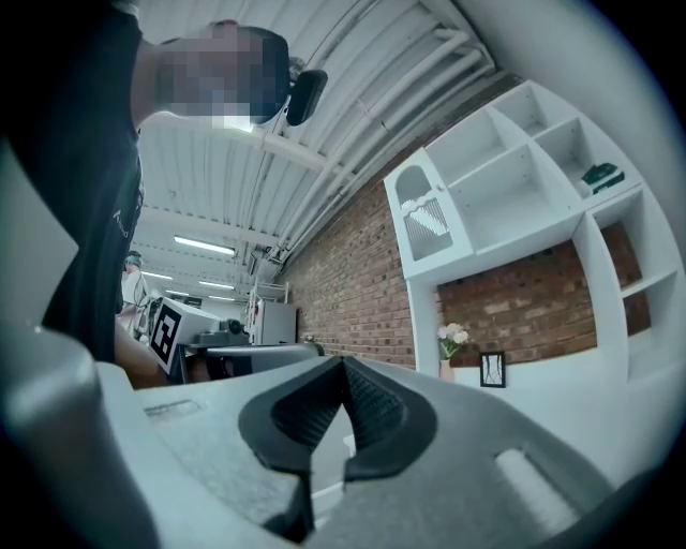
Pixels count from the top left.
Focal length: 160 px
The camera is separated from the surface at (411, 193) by 79 centimeters.
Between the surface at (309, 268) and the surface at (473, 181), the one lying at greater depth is the surface at (309, 268).
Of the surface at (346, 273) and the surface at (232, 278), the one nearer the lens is the surface at (346, 273).
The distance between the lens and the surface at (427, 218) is 69 centimeters.
